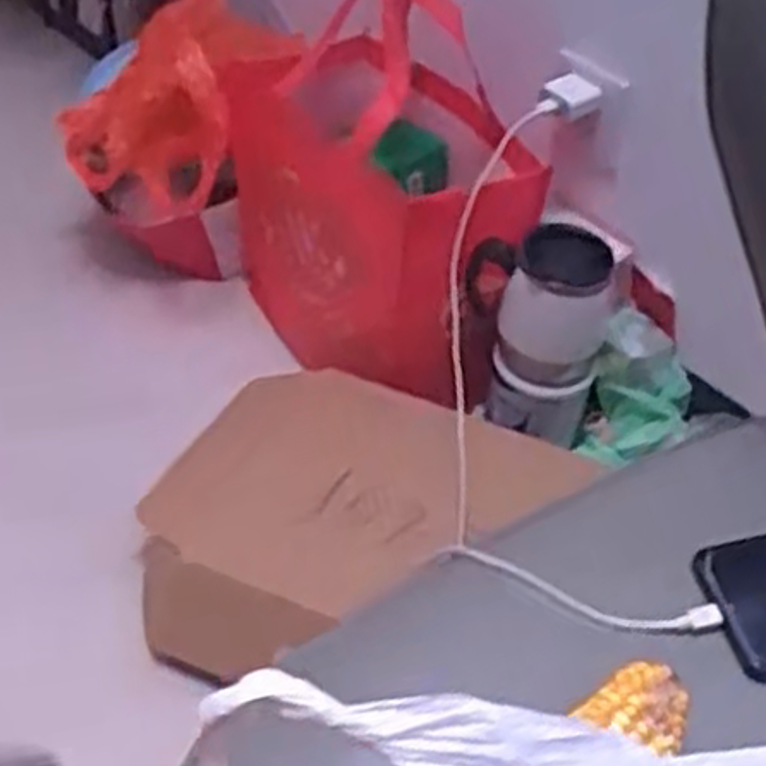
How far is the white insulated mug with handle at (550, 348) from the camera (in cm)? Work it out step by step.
Edge pixels: (546, 220), (547, 443)
Physical size ≈ 21.1 cm
Size in the image = √((547 - 546)² + (443 - 220)²) = 223 px
Focal length ≈ 1180 px
Distance = focal length · physical size / size in the image = 1180 · 21.1 / 223 = 111.7 cm
